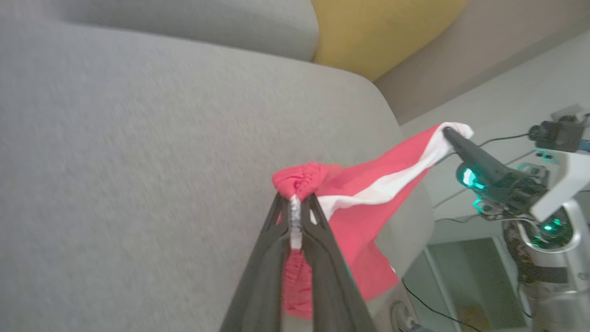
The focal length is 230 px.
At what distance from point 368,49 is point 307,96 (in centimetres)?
38.1

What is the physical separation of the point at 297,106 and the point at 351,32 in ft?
1.382

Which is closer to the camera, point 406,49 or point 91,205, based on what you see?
point 91,205

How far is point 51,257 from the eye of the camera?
0.158 m

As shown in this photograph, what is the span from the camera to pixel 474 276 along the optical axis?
0.832 metres

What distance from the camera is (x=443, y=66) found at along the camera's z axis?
760mm

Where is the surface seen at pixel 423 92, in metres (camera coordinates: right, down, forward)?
(0.476, -0.308, 0.822)

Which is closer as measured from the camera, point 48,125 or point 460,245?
point 48,125

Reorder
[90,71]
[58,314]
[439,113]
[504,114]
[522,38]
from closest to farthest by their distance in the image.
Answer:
[58,314] → [90,71] → [522,38] → [504,114] → [439,113]

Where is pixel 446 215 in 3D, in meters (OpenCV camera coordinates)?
(0.622, 0.160, 0.911)

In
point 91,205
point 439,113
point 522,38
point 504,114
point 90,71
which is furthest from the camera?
point 439,113

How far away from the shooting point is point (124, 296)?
0.579ft

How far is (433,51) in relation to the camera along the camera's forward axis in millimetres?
771

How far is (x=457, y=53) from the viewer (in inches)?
28.56

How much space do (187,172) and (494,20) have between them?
0.950m

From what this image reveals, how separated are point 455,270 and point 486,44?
819 mm

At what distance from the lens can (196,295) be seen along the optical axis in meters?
0.208

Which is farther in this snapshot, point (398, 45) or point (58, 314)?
point (398, 45)

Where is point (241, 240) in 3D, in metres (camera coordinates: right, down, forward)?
(-0.059, 0.071, 0.249)

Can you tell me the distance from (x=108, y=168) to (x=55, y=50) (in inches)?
5.49

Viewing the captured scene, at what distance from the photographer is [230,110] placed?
0.994 feet

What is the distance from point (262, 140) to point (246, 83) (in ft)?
0.328

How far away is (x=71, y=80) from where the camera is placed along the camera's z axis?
208 millimetres
